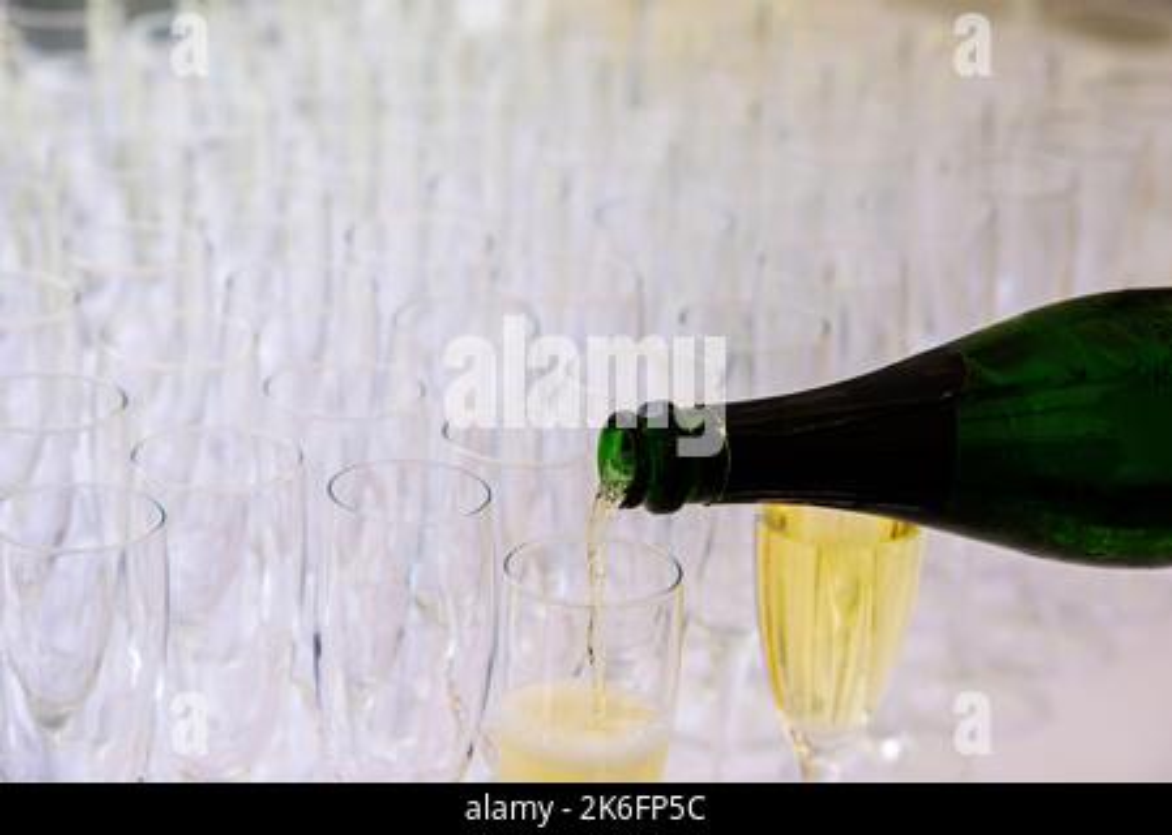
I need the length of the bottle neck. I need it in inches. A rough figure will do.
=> 5 inches.
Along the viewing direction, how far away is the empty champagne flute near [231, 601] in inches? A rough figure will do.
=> 40 inches.
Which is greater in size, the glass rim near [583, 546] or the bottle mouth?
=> The glass rim.
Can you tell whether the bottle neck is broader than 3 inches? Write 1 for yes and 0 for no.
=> 0
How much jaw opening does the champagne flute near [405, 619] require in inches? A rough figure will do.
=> 2 inches.
